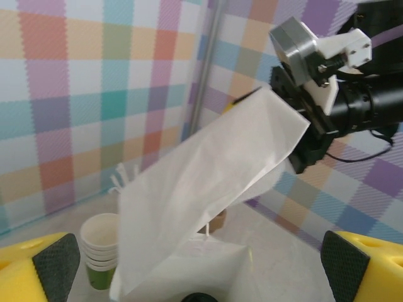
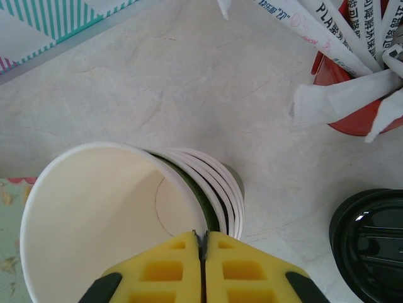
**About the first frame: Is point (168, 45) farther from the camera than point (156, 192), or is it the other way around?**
Point (168, 45) is farther.

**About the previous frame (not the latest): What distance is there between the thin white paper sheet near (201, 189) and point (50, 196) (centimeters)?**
roughly 67.2 cm

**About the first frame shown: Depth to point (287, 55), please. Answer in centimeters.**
Close to 18.9 cm.

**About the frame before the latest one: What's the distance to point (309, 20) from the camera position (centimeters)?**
70.7 cm or so.

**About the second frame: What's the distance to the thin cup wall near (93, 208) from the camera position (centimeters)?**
About 13.7 cm.

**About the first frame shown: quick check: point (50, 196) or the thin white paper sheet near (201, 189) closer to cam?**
The thin white paper sheet near (201, 189) is closest.

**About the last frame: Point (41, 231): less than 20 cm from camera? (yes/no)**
yes

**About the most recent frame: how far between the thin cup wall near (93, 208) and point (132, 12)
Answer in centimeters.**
~30.9 cm

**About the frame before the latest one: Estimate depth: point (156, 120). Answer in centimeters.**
Depth: 90.7 cm.

